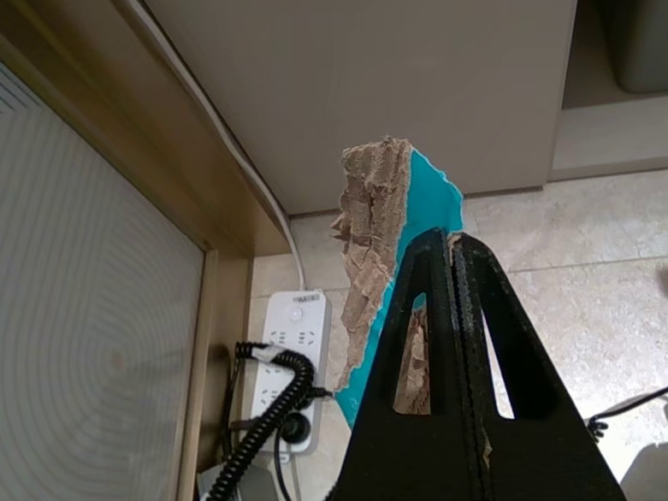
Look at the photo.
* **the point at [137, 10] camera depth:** 50.8 cm
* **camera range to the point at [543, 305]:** 76.0 cm
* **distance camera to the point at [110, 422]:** 58.2 cm
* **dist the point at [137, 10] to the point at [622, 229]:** 66.9 cm
